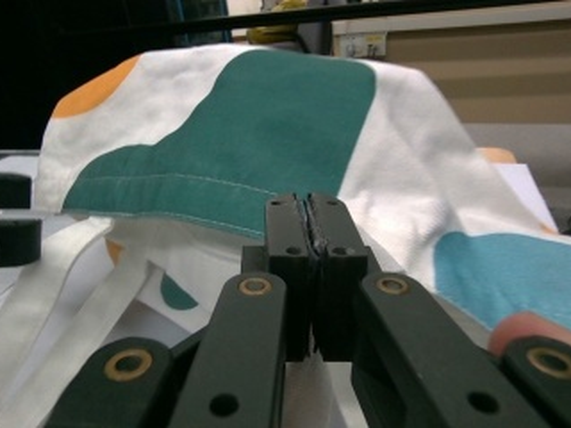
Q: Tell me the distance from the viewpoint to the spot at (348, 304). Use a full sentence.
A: From the lens, the spot at (348, 304) is about 0.081 m away.
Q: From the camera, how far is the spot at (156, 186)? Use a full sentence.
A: The distance between the lens and the spot at (156, 186) is 0.221 m.
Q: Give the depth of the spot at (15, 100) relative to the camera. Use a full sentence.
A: From where the picture was taken, the spot at (15, 100) is about 1.376 m away.
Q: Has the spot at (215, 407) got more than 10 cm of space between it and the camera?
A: no
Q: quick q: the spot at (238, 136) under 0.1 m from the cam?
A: no
